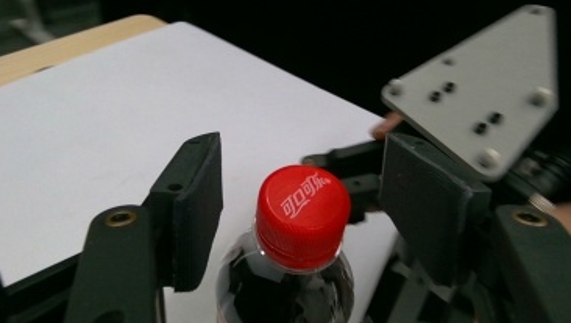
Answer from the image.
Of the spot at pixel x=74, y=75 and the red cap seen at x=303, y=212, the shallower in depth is the red cap seen at x=303, y=212.
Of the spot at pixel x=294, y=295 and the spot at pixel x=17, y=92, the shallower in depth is the spot at pixel x=294, y=295.
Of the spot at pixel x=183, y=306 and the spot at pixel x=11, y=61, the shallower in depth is the spot at pixel x=183, y=306.
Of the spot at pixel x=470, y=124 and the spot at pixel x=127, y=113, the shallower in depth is the spot at pixel x=470, y=124.
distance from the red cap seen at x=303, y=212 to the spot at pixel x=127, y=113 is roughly 14.8 inches
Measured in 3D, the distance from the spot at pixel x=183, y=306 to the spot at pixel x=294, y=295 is 7.1 inches.
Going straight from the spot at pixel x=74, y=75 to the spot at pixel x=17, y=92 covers 2.7 inches.
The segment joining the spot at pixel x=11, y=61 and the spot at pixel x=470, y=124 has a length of 23.0 inches.
